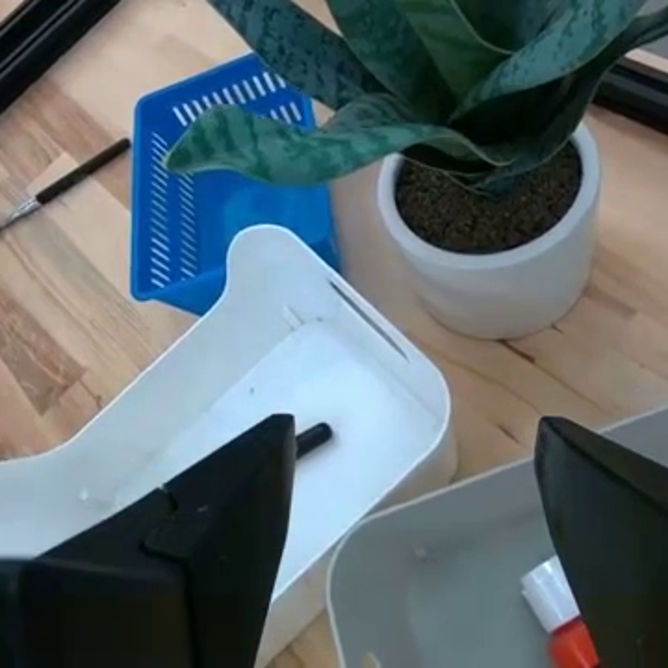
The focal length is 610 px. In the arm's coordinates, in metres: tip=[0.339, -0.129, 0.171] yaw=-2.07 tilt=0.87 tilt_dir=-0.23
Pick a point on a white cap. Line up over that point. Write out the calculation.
White cap: at (548, 592)
Spot straight below the gripper: (508, 557)
Offset right in the picture ≈ 0.015 m
Offset up in the picture ≈ -0.016 m
Picture right, in the arm's axes = (cos(yaw), sin(yaw)) = (cos(-2.07), sin(-2.07)) = (-0.479, -0.878)
Picture up, in the arm's axes = (-sin(yaw), cos(yaw)) = (0.878, -0.479)
Move = offset right * picture right + offset up * picture up = 0.015 * (-0.479, -0.878) + (-0.016) * (0.878, -0.479) = (-0.021, -0.006) m
New position = tip + move = (0.339, -0.129) + (-0.021, -0.006) = (0.318, -0.135) m
Distance to move = sqrt((-0.021)^2 + (-0.006)^2) = 0.022 m
Lined up before the move (within 0.02 m)? 0.022 >= 0.02, so no
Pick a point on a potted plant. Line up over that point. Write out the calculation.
Potted plant: at (457, 80)
Spot straight below the gripper: (508, 557)
Offset right in the picture ≈ 0.010 m (as if seen from straight overhead; perspective puts the point's pixel left of the landing spot)
Offset up in the picture ≈ 0.130 m
Picture right, in the arm's axes = (cos(yaw), sin(yaw)) = (cos(-2.07), sin(-2.07)) = (-0.479, -0.878)
Picture up, in the arm's axes = (-sin(yaw), cos(yaw)) = (0.878, -0.479)
Move = offset right * picture right + offset up * picture up = 0.010 * (-0.479, -0.878) + 0.130 * (0.878, -0.479) = (0.109, -0.071) m
New position = tip + move = (0.339, -0.129) + (0.109, -0.071) = (0.448, -0.200) m
Distance to move = sqrt(0.109^2 + (-0.071)^2) = 0.130 m
Lined up before the move (within 0.02 m)? 0.130 >= 0.02, so no
